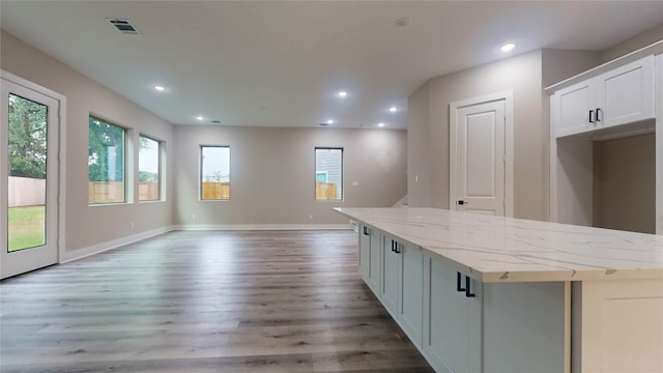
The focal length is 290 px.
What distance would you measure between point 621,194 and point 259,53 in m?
4.30

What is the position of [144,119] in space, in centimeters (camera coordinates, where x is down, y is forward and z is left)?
(-136, 586, 382)

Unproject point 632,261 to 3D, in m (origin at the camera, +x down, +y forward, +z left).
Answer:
(0.20, 0.78, -0.82)

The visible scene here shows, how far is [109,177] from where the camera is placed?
16.3 ft

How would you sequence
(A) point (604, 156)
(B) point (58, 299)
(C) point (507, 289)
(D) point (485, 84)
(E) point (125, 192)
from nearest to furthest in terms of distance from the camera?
(C) point (507, 289) → (B) point (58, 299) → (A) point (604, 156) → (D) point (485, 84) → (E) point (125, 192)

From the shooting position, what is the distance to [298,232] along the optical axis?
698cm

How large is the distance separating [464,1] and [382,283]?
2491 millimetres

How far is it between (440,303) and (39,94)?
483cm

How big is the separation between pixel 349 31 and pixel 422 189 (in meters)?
2.68

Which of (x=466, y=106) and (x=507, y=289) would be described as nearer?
(x=507, y=289)

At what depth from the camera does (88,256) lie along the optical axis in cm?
424

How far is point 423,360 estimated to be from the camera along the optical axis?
1.73 metres

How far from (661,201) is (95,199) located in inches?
266

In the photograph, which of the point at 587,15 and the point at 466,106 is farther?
the point at 466,106

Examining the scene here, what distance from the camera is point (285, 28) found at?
2.90m

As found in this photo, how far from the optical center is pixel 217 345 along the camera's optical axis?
6.19 feet

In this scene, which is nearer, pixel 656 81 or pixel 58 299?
pixel 656 81

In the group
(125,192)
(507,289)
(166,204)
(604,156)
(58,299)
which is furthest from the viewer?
(166,204)

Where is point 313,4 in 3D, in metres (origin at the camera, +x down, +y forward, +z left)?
(-1.60, 2.52, 0.16)

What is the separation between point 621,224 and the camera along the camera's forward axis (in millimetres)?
3066

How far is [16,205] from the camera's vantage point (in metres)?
3.19

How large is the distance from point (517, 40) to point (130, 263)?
5.52m

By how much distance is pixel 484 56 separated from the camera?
139 inches
